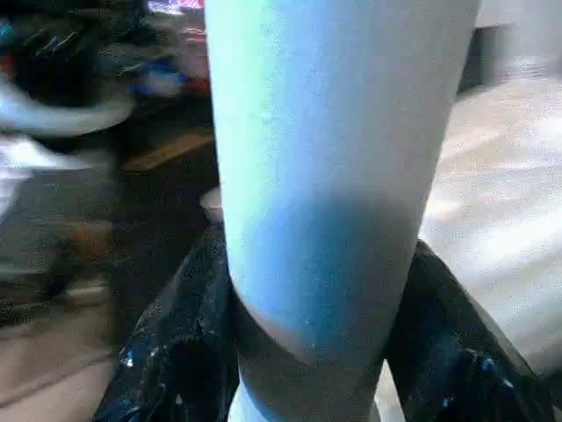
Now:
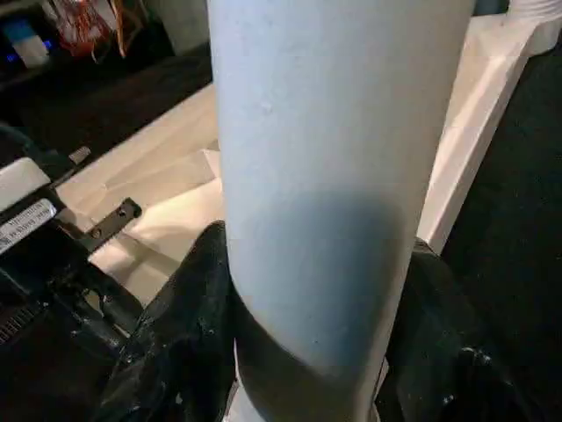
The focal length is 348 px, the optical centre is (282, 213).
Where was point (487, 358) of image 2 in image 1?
on the gripper
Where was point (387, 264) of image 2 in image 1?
on the gripper
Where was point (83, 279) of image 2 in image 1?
hidden
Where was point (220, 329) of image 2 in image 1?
on the gripper
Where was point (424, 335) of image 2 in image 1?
on the gripper
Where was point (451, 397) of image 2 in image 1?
on the gripper
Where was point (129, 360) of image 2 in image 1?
on the gripper
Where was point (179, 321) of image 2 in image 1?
on the gripper
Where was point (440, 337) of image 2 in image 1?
on the gripper
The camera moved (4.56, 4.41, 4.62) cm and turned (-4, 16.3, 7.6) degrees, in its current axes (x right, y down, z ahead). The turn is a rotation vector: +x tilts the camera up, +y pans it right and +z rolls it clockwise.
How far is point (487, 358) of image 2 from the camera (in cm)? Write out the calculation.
In image 1: it moves with the camera, so can't triangulate
Estimated depth ≈ 6.2 cm
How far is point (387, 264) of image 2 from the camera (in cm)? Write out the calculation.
In image 1: it moves with the camera, so can't triangulate
Estimated depth ≈ 6.9 cm
